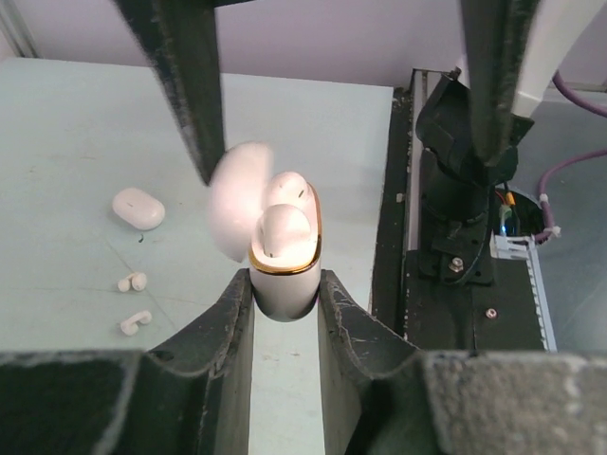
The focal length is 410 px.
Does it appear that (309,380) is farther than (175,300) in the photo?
No

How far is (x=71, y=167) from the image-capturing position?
525mm

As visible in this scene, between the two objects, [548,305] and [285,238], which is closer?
[285,238]

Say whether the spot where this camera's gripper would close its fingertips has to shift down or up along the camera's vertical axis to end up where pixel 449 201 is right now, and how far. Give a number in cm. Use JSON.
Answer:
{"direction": "up", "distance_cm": 4.4}

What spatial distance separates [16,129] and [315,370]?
55.8 cm

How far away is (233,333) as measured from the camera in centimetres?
8.8

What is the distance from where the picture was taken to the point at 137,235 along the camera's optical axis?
1.465 feet

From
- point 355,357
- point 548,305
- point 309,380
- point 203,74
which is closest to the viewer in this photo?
point 355,357

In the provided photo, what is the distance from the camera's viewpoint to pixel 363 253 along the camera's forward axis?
42.5 centimetres

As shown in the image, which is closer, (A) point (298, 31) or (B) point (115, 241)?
(B) point (115, 241)

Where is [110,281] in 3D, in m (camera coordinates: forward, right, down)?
(0.406, -0.195, 0.054)

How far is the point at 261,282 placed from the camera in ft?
0.391

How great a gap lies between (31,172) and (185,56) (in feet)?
1.666

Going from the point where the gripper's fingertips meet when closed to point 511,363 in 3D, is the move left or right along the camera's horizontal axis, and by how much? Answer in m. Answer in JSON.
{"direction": "right", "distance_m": 0.022}

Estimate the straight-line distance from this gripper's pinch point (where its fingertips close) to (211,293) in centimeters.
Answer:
26.4

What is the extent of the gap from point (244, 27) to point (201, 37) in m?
0.584

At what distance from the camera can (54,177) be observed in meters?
0.513

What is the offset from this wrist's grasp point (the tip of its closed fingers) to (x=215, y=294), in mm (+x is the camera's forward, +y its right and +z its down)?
(245, -80, 47)

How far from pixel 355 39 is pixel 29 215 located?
52.4 centimetres

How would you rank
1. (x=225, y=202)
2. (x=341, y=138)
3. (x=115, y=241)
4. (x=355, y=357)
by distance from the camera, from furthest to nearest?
(x=341, y=138)
(x=115, y=241)
(x=225, y=202)
(x=355, y=357)

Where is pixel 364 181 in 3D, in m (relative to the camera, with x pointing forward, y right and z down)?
(0.499, 0.074, -0.056)

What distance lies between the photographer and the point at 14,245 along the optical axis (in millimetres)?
439

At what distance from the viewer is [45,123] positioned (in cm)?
59.2

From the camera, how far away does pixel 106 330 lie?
0.370 m

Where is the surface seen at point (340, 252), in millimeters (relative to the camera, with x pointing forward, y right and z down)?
(427, 38, 26)

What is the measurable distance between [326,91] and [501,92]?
546 millimetres

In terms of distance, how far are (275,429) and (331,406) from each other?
0.815 ft
